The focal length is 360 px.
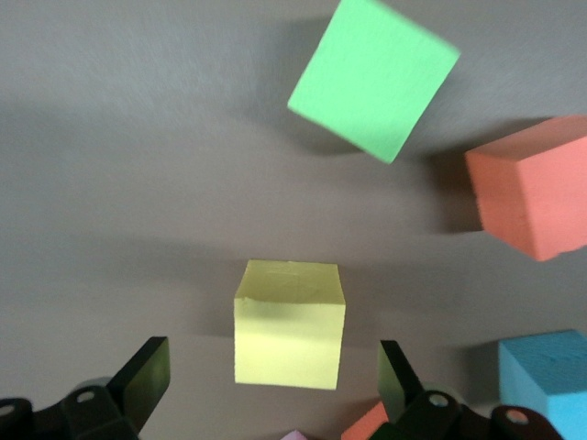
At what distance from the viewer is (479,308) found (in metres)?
0.27

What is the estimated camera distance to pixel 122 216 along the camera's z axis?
0.25 m

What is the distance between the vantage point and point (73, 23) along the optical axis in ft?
0.71

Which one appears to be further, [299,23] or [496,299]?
[496,299]

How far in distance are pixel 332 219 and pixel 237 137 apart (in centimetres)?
8.6

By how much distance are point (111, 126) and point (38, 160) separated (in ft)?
0.19

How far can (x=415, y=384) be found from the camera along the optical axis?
11.7 centimetres

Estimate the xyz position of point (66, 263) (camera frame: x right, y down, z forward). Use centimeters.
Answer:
(-17.1, 3.0, 26.3)

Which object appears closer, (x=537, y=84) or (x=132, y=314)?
(x=537, y=84)

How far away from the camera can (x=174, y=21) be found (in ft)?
0.70

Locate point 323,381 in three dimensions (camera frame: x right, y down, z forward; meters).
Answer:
(0.017, 0.097, 0.218)

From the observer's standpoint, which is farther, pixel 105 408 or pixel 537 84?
pixel 537 84

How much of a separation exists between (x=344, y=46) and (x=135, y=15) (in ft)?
0.45

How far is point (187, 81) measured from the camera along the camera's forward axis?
0.22 meters

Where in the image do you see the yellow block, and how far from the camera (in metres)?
[291,323], 0.206 metres

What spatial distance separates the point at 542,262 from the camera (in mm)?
258

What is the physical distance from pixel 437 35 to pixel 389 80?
0.256ft

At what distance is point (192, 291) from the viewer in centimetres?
26.8
